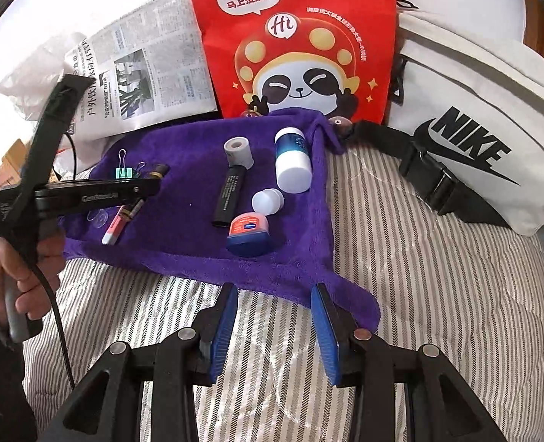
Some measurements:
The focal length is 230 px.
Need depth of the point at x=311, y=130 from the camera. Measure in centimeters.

About 25.2 cm.

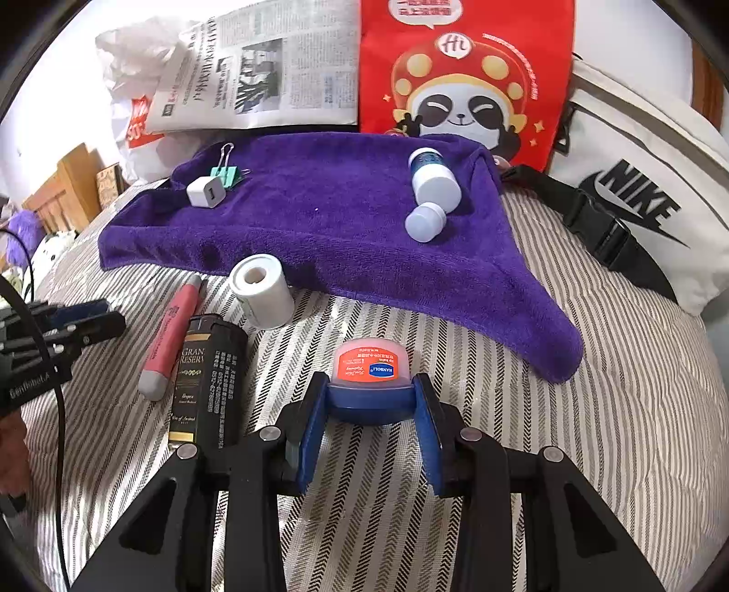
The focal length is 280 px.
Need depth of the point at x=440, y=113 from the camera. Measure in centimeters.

About 23.7 cm.

